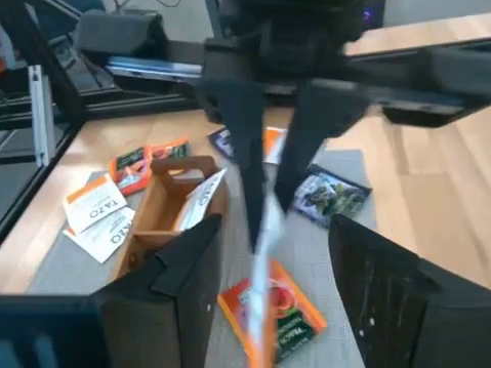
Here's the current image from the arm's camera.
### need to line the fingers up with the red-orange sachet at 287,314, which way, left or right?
Easy: right.

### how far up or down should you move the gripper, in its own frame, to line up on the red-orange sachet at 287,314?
Move the gripper 14.4 centimetres down.

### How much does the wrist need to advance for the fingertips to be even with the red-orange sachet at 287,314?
It's 12.4 centimetres.

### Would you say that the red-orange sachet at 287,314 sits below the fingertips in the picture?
Yes.

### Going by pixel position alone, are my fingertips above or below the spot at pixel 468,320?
In the picture, the fingertips are above the spot at pixel 468,320.

